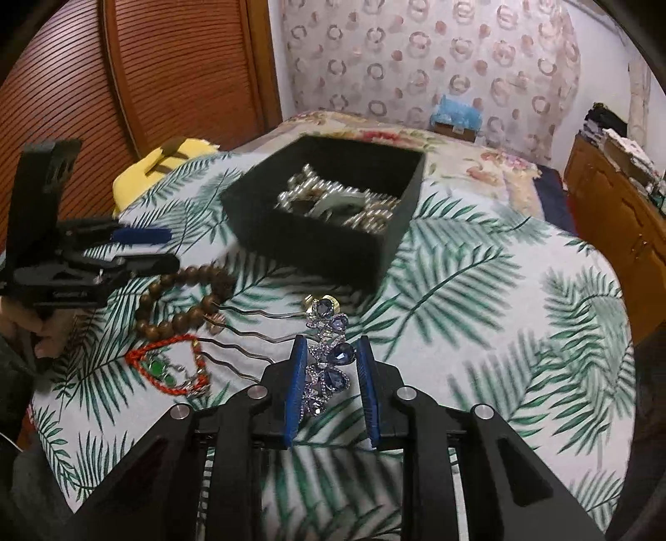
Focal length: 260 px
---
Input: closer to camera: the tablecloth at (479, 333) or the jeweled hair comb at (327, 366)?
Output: jeweled hair comb
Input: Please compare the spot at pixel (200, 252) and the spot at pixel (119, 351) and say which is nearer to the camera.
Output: spot at pixel (119, 351)
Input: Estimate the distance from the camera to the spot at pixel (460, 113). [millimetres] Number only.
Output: 1378
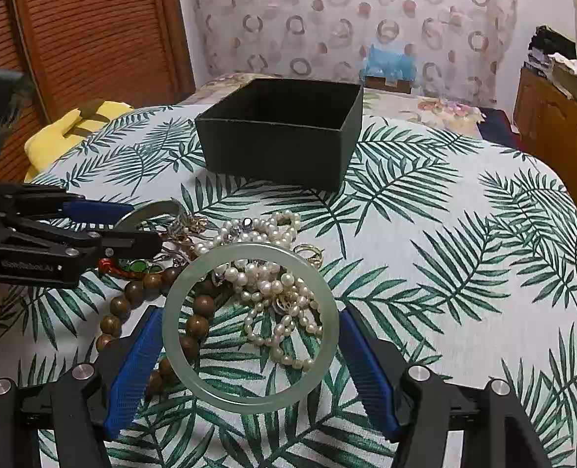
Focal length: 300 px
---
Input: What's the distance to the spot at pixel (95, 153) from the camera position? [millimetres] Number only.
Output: 349
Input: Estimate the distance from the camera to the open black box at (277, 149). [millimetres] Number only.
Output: 235
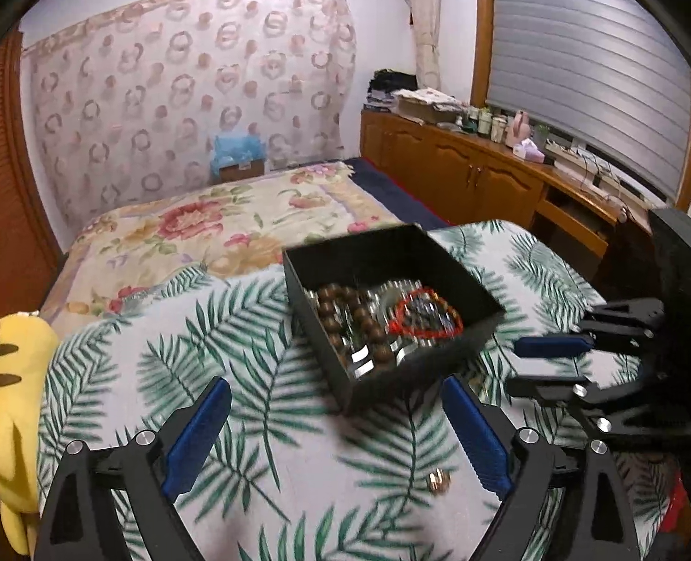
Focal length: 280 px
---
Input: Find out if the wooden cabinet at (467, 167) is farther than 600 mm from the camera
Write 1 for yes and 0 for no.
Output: 1
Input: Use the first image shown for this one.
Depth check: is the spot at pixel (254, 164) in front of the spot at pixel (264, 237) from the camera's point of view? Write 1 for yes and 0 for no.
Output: 0
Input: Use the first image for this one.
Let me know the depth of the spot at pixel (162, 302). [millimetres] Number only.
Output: 185
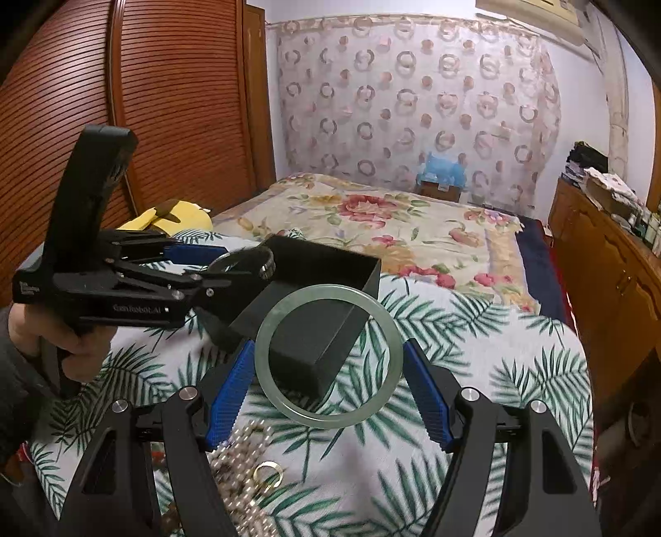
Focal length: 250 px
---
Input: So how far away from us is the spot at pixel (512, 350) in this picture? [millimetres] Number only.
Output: 201
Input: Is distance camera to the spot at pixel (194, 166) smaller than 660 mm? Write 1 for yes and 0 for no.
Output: 0
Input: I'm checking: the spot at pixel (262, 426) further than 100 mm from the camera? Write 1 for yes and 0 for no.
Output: 1
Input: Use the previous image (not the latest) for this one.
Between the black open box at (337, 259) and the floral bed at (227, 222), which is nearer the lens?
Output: black open box
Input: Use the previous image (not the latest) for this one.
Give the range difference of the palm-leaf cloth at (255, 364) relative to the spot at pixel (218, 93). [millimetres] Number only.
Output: -1218
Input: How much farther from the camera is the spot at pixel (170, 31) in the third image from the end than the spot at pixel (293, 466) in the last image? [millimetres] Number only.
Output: 981
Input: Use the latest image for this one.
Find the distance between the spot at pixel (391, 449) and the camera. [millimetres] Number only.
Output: 151
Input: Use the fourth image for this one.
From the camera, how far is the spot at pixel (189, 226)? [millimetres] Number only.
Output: 675
